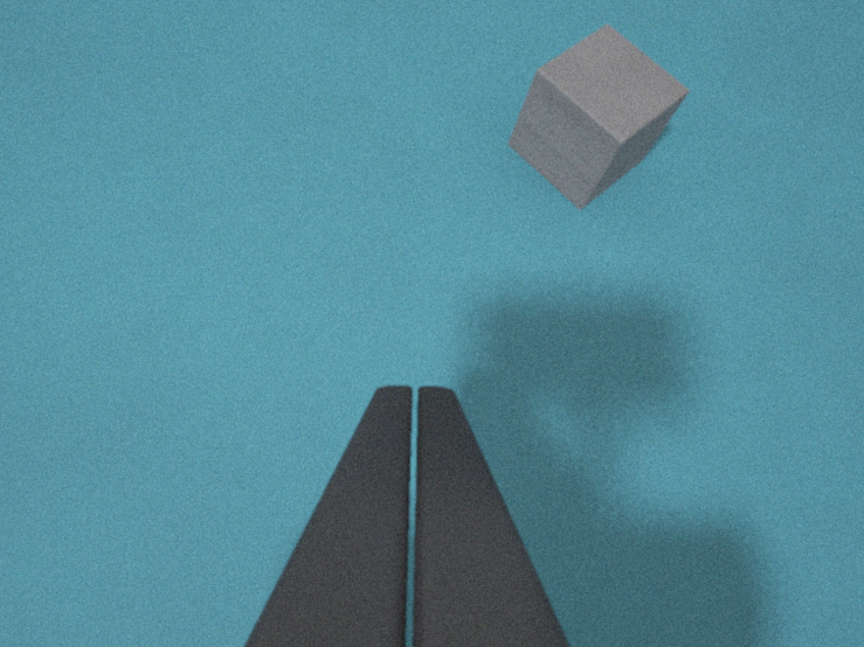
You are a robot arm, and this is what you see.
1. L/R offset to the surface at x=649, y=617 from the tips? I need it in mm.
Estimate: 68 mm right.
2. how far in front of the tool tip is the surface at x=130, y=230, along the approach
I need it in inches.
Estimated 4.1 in.
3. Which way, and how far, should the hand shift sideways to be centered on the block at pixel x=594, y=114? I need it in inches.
Just about 2.3 in right.
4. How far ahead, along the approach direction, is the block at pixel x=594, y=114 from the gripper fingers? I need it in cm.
Roughly 12.7 cm ahead of the tips.
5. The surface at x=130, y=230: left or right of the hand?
Looks like left.
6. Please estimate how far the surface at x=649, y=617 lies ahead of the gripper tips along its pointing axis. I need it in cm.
I'd say 1.2 cm.
